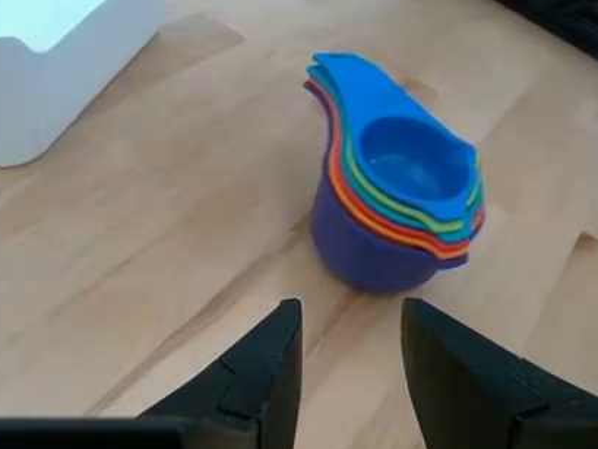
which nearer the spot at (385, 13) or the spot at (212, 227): The spot at (212, 227).
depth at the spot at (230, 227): 0.267m.
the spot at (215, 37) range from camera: 0.372m.
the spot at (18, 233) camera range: 0.238m.
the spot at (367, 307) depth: 0.252m.
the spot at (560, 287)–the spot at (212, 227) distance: 0.216m.
